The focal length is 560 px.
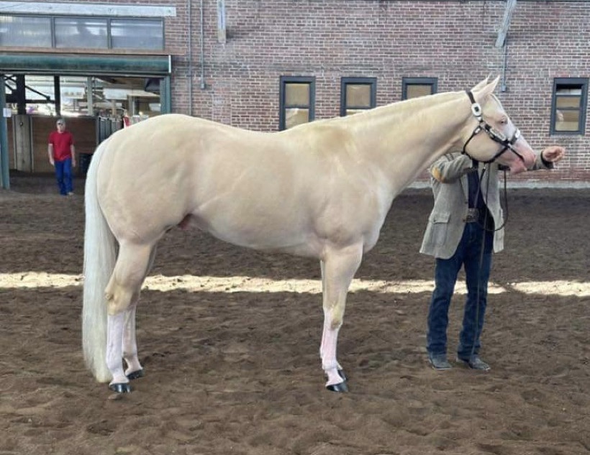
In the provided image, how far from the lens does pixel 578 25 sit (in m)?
16.1

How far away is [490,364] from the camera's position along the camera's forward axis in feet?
14.1

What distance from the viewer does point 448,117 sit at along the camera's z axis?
12.2ft

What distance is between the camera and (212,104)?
15.9 meters

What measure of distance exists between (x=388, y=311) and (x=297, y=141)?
254 cm

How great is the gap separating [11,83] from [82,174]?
18.4ft

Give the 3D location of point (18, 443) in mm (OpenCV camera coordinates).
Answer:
(-1451, 1132, 2951)

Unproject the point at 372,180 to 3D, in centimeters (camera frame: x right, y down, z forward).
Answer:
(51, -32, 374)

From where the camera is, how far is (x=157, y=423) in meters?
3.20

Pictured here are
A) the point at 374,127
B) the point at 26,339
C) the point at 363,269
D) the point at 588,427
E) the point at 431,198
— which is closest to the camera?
the point at 588,427

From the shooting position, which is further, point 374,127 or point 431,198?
point 431,198

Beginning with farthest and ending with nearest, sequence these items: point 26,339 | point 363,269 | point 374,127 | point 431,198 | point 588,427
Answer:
1. point 431,198
2. point 363,269
3. point 26,339
4. point 374,127
5. point 588,427

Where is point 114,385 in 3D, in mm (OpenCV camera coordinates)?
(-1171, 1029, 3658)

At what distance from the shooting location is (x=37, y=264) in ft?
23.6

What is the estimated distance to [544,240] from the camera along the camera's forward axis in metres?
9.14

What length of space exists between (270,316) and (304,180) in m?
2.19

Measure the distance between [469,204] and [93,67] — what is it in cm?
1366

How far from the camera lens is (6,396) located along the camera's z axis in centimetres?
352

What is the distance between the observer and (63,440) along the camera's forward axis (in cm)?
300

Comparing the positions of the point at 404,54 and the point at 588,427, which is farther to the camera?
the point at 404,54

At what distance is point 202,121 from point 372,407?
212 cm

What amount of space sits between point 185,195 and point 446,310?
209cm

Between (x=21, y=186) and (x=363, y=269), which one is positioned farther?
(x=21, y=186)
